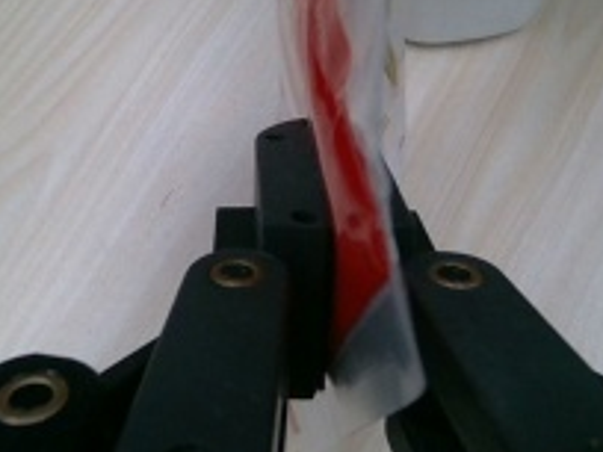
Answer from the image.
Q1. Say which is nearer to the lens: pixel (433, 36) or pixel (308, 379).
A1. pixel (308, 379)

Q2. If I'm looking through this camera, how far away is pixel (193, 320)?
A2. 7.0 cm

Q3. Pick the farther one: pixel (370, 258) or pixel (75, 87).
A3. pixel (75, 87)

Q4. Can you tell how far pixel (486, 63) is from the camera?
A4. 28.2 cm

Q5. how far is it pixel (486, 63) to pixel (474, 350)
A5. 24.0 cm

Q6. Depth to pixel (474, 350), please.
A6. 6.7 cm

